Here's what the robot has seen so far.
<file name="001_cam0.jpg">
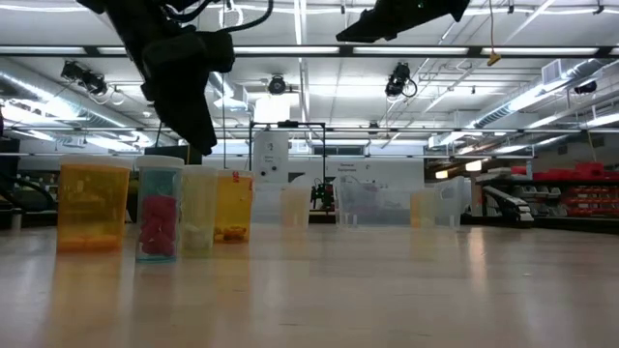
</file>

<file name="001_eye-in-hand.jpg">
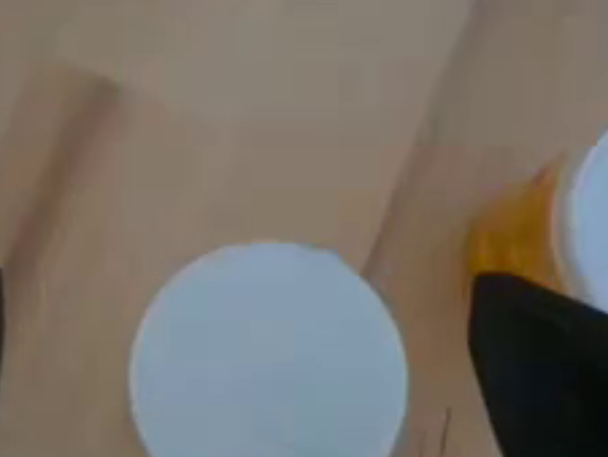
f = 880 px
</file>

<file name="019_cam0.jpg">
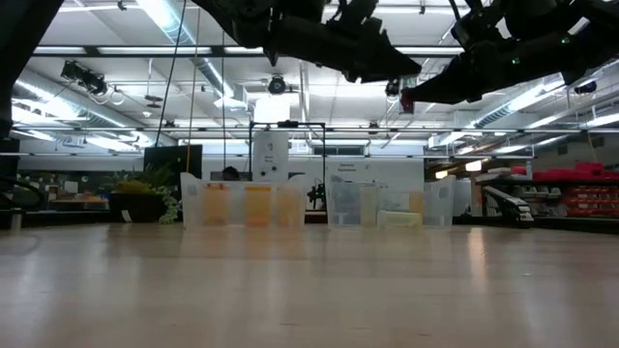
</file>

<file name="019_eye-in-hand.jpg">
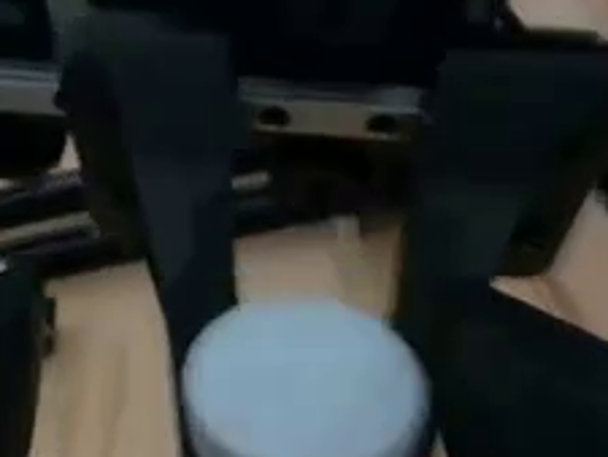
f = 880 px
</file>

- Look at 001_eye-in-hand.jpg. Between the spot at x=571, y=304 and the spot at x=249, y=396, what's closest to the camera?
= spot at x=571, y=304
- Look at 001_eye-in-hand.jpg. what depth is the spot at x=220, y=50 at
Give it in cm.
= 21.6
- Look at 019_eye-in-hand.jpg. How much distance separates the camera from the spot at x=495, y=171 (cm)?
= 14.1
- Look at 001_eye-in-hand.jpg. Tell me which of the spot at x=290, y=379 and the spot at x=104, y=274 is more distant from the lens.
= spot at x=104, y=274
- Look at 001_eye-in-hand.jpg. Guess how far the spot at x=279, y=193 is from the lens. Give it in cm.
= 21.5
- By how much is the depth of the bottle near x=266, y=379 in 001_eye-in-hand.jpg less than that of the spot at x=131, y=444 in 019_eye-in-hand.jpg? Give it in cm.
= 23.9
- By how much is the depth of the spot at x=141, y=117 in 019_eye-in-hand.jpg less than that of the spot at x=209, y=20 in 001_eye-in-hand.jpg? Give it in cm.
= 7.8
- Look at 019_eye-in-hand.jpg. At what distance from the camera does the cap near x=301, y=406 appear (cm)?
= 10.2
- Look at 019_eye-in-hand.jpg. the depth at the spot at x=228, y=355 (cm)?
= 10.5
